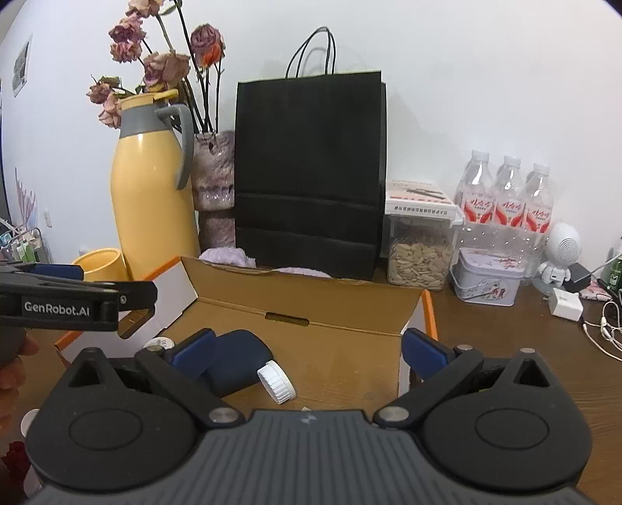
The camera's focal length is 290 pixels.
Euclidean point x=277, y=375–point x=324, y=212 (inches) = 11.1
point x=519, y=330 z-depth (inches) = 12.7
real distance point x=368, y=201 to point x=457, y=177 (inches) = 7.7
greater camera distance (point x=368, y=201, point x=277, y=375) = point x=368, y=201
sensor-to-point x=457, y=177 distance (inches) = 18.0
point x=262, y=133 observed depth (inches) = 17.2
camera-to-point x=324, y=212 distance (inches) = 17.7
